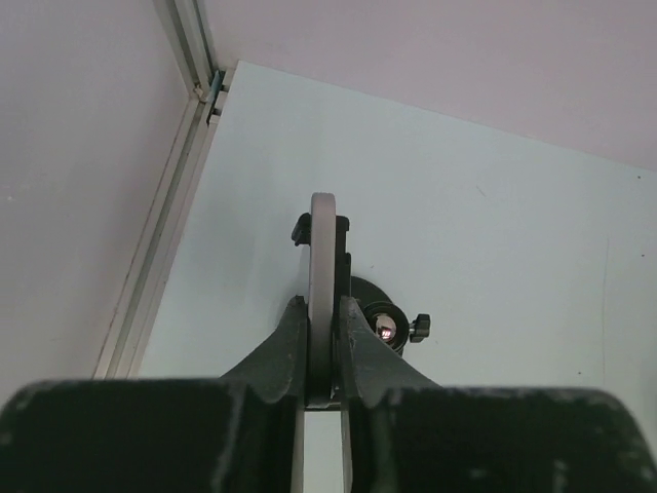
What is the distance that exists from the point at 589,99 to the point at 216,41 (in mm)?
359

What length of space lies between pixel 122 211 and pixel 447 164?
31.8 cm

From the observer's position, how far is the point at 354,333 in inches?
4.16

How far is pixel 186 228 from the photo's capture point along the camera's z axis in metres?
0.376

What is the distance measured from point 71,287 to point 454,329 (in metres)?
0.329

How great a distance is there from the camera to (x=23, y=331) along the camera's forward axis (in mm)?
261

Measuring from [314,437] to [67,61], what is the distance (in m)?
0.331

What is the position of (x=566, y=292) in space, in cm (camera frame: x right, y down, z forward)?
(23.9, 4.3, 40.6)

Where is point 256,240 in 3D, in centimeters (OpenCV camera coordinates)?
(-7.2, -0.8, 37.9)

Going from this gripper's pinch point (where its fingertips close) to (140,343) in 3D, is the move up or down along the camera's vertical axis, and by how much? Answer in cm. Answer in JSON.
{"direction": "down", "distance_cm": 6.6}

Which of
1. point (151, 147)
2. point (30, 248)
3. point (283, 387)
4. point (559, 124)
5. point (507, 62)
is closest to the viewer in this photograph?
point (283, 387)

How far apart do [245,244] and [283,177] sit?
7.7cm

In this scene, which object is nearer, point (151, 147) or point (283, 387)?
point (283, 387)

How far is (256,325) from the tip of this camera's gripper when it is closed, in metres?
0.229

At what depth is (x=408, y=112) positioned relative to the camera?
1.404ft

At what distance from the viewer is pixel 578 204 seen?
1.408ft

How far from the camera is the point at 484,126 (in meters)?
0.435

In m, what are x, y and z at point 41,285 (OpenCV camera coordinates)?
(-0.196, 0.024, 0.267)

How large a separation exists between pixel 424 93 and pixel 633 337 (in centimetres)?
32.7

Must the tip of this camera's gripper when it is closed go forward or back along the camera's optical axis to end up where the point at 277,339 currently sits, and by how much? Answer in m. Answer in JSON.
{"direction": "back", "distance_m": 0.047}

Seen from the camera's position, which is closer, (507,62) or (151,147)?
(507,62)

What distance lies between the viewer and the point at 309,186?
0.398 metres

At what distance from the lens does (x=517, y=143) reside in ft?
1.432

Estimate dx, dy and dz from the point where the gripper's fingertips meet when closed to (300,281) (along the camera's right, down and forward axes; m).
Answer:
(-0.028, 0.012, 0.226)

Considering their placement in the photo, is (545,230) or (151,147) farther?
(545,230)

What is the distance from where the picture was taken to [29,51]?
0.212 meters

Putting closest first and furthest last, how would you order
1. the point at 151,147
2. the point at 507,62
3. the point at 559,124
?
the point at 507,62 → the point at 151,147 → the point at 559,124
